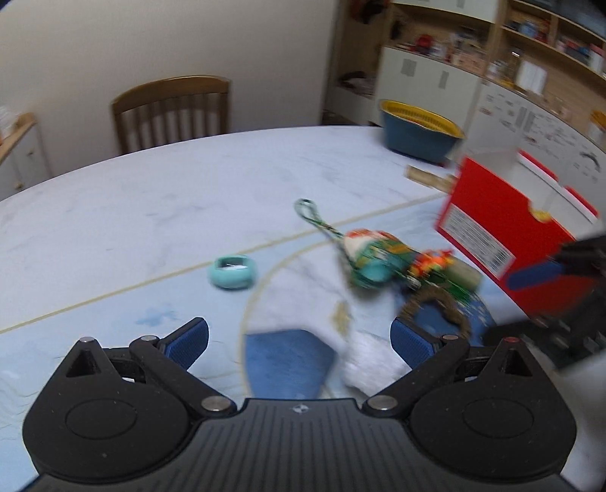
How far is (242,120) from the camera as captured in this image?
3.756ft

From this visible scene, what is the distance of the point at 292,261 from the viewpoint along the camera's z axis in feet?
0.90

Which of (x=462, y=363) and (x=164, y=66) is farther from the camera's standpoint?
(x=164, y=66)

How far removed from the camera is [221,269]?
0.23 meters

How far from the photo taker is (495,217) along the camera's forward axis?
260 millimetres

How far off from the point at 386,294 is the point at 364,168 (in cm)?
25.4

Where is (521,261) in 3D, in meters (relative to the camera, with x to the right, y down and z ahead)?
(0.246, 0.010, 0.245)

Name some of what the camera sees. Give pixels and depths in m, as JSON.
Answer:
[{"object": "crinkled white packet", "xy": [369, 365], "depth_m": 0.178}, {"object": "table", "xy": [151, 204], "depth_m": 0.316}]

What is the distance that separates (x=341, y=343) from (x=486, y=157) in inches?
12.60

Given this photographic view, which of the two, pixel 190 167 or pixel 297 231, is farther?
pixel 190 167

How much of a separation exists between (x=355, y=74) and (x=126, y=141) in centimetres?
273.5

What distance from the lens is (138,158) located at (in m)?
0.40

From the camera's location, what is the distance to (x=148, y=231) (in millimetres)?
282

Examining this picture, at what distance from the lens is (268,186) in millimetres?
366

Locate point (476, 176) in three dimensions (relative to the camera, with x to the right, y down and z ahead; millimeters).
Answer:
(197, -85, 266)

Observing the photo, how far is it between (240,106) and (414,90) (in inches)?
66.05

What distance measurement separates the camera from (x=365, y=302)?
0.25m

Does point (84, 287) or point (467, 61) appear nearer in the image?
point (84, 287)
